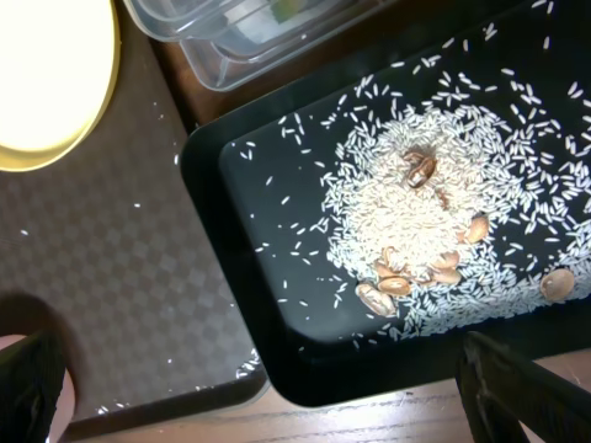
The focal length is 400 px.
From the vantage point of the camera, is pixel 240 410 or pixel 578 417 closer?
pixel 578 417

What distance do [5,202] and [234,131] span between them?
0.215 meters

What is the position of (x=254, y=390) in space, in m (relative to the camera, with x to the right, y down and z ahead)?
(-0.031, 0.125, 0.292)

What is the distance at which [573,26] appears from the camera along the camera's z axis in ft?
0.745

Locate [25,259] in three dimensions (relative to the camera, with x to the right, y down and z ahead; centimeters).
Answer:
(-23.0, 3.2, 31.7)

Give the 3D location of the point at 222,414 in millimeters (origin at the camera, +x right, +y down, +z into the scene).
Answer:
(-58, 153, 312)

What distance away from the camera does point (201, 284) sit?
29.2 cm

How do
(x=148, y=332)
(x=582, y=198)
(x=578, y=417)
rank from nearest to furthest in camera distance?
(x=578, y=417) → (x=582, y=198) → (x=148, y=332)

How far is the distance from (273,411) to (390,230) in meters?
0.164

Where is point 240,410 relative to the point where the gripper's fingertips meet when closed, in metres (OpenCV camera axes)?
(-0.033, 0.113, 0.214)

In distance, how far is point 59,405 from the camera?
31.8 cm

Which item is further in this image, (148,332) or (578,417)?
(148,332)

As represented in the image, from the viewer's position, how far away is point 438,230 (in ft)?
0.839

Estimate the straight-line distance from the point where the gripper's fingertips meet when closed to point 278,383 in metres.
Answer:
0.180

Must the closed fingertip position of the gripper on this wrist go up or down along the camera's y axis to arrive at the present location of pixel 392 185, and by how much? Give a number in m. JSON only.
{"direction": "up", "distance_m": 0.057}

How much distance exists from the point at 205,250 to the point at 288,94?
0.406 ft

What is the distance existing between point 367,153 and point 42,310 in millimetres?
297

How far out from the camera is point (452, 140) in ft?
0.808

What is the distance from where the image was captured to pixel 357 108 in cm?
25.2

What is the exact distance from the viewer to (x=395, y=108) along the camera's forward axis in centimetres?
24.9

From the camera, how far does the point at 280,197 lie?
0.270 meters

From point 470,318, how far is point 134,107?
0.267 m

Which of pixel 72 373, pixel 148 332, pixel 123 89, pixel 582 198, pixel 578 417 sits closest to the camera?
pixel 578 417

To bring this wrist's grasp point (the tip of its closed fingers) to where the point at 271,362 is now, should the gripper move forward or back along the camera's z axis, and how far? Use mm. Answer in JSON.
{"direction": "forward", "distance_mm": 173}

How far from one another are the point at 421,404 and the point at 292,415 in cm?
9.3

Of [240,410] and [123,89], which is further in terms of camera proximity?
[240,410]

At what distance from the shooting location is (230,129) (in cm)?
25.6
